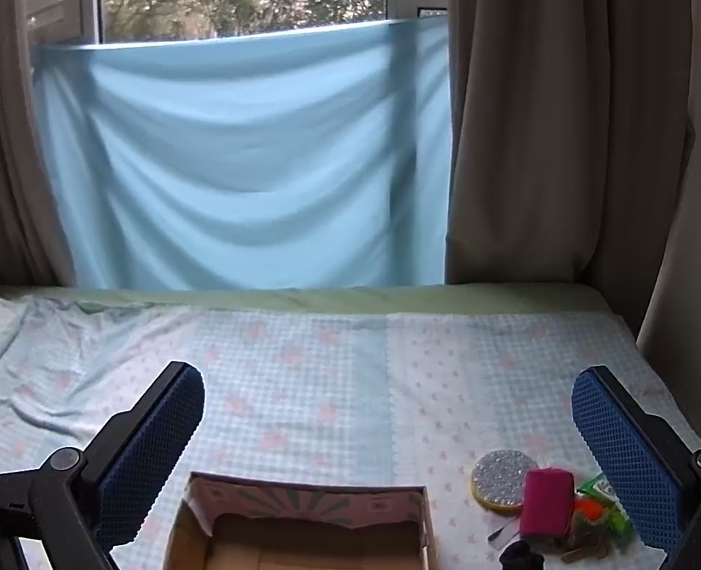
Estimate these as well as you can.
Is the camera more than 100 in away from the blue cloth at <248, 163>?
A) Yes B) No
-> B) No
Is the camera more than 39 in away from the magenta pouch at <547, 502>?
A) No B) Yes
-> A) No
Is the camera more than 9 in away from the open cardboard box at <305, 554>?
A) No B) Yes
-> B) Yes
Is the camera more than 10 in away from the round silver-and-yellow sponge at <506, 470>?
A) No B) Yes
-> B) Yes
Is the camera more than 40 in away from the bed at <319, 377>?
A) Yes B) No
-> B) No
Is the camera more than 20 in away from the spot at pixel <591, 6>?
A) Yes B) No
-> A) Yes
